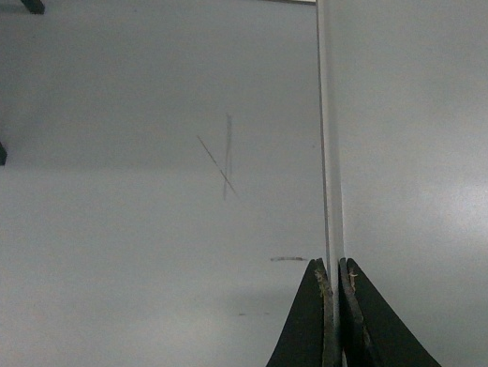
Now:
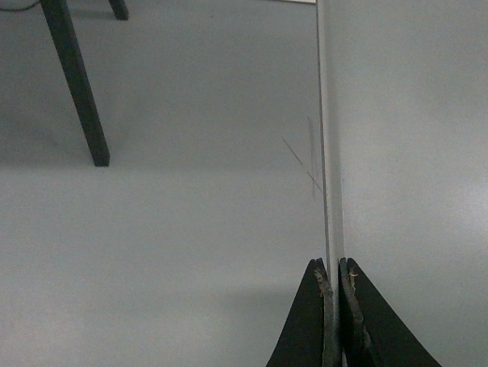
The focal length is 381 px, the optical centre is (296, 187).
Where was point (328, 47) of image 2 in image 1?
moved
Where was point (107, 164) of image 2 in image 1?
[3, 163]
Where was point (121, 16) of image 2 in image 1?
[34, 10]
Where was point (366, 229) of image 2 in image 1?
moved
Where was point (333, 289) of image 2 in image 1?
on the gripper
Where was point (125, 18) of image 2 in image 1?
[40, 12]
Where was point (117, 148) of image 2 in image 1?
[16, 147]
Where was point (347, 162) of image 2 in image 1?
moved
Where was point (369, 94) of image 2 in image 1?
moved
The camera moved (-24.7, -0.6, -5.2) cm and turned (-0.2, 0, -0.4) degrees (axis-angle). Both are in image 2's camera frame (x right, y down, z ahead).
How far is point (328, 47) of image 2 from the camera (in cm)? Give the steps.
Same point in image 1: it moved, so can't triangulate
Depth by eye ~ 12.7 cm
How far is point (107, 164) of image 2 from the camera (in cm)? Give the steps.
Same point in image 1: (3, 163)
Lens distortion: small
Without the rotation = (3, 163) rotated by (0.2, 0, 0.4) degrees = (3, 160)
Disparity in x = 3 - 107 = -104 px
Pixels from centre = 3 - 296 = -293 px
Depth = (focal length * move right - pixels from centre * move ahead) / disparity = (381 * (-24.7) - (-293) * (-5.2)) / (-104) = (-9410.7 - 1523.6) / (-104) = -10934.3 / (-104) = 105.1 cm
